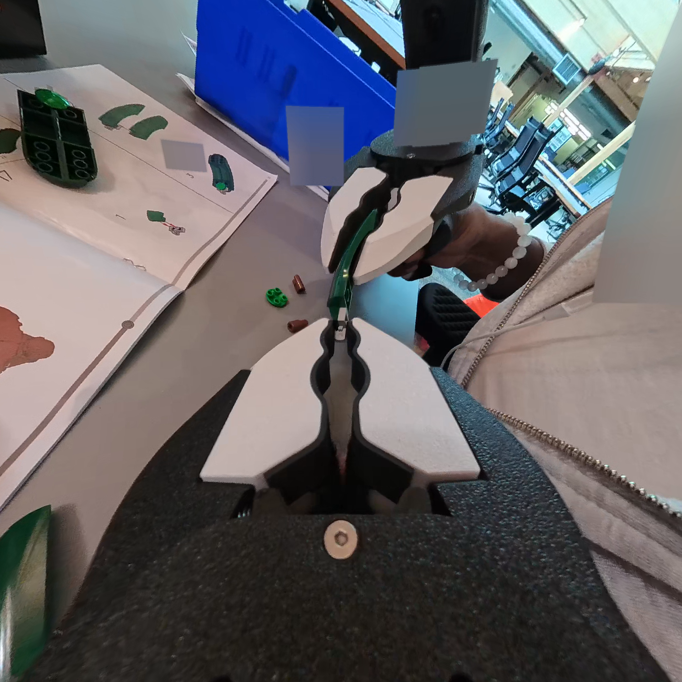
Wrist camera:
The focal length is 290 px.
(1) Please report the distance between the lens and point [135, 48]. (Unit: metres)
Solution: The depth is 0.305 metres.
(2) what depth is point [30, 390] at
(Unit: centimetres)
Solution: Around 11.7 centimetres.
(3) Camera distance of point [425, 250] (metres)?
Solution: 0.193 metres, roughly.
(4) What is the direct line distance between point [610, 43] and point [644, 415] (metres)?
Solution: That's roughly 6.908 metres.
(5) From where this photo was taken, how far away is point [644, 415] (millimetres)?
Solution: 139 millimetres, roughly.
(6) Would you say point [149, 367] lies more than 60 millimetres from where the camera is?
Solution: yes
